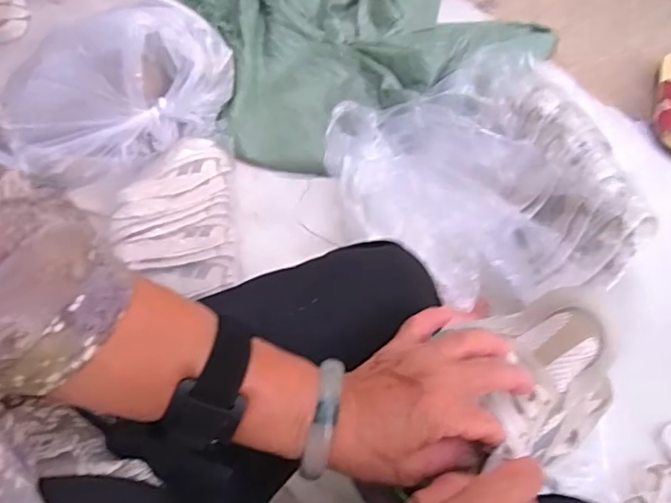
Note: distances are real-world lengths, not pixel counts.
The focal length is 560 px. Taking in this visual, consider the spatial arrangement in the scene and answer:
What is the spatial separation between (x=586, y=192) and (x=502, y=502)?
567mm

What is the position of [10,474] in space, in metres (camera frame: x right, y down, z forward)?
(-0.111, 0.076, 0.197)

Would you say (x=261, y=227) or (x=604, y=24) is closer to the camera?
(x=261, y=227)

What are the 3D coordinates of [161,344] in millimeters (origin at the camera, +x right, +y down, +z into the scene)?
(-84, 45, 275)

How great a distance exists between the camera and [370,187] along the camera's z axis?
0.741 m

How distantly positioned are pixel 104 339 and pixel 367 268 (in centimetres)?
21.0

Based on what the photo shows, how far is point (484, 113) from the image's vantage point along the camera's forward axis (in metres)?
0.843

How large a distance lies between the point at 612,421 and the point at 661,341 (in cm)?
15.0

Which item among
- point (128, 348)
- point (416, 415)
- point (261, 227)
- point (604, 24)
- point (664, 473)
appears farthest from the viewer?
point (604, 24)

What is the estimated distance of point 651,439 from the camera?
2.332 feet

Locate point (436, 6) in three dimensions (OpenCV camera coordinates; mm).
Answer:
(198, -478, 1082)

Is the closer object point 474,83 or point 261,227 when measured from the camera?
point 474,83

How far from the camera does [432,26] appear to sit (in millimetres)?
1083

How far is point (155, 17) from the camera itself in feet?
2.618

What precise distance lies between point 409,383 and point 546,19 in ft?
3.445

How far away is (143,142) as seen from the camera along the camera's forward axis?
2.942ft

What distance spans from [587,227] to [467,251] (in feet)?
0.525

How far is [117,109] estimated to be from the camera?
2.777ft

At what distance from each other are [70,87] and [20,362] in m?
0.690

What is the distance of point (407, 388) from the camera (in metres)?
0.308

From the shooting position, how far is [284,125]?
102.2 centimetres

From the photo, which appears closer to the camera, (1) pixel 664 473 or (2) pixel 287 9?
(1) pixel 664 473

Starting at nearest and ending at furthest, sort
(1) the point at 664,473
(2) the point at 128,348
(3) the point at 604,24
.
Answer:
(2) the point at 128,348 < (1) the point at 664,473 < (3) the point at 604,24
